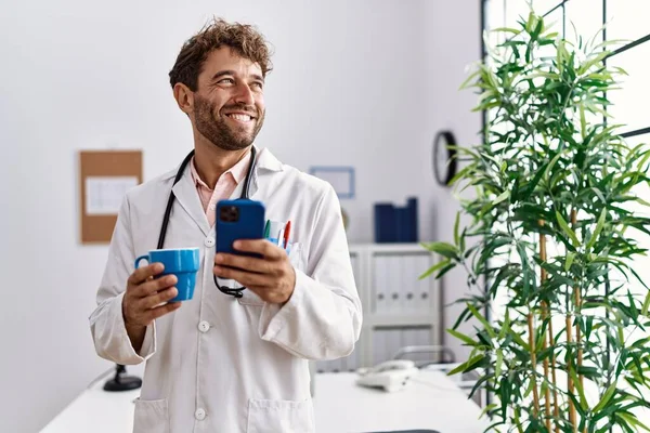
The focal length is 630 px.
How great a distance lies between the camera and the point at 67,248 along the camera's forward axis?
12.7 feet

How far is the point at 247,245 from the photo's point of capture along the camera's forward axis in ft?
3.59

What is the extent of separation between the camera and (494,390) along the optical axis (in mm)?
1774

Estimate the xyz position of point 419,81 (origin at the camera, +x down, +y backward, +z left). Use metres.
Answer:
(-0.89, -4.17, -0.63)

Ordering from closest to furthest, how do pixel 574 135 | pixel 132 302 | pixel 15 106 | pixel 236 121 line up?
pixel 132 302 < pixel 236 121 < pixel 574 135 < pixel 15 106

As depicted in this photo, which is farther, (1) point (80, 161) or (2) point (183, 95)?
(1) point (80, 161)

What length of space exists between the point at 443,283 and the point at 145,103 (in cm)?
216

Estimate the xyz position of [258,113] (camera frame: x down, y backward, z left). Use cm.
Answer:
(-24, -148, 16)

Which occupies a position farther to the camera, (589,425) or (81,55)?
(81,55)

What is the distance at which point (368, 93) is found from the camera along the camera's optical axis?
4145 millimetres

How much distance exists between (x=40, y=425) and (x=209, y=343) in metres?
3.01

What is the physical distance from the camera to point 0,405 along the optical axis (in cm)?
379

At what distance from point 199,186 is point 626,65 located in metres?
1.47

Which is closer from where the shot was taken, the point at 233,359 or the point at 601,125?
the point at 233,359

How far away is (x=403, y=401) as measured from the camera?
2.34 m

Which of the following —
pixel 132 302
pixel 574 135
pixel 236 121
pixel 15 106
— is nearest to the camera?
pixel 132 302

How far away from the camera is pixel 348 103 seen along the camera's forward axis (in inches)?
163

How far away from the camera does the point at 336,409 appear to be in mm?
2225

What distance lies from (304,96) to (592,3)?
212 centimetres

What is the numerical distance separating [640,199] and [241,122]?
1.01 m

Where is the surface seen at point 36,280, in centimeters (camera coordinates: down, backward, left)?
(39, -382, 175)

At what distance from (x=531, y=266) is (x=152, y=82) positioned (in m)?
2.91

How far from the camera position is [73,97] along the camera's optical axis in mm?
3891
